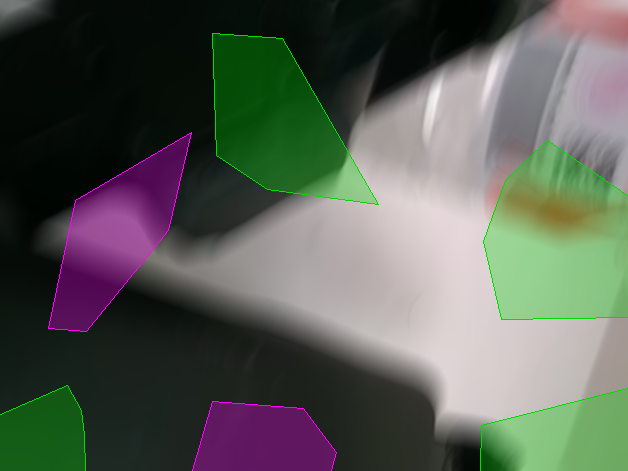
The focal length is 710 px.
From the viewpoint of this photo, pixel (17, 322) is 5.7 centimetres away.
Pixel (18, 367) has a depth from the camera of 5.7 centimetres.
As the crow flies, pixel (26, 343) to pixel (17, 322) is 0.2 centimetres.
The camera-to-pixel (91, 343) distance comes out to 6.1 centimetres.
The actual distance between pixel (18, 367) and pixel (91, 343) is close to 0.6 centimetres.
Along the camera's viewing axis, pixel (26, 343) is 5.7 centimetres out.
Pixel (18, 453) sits 5.7 centimetres from the camera.
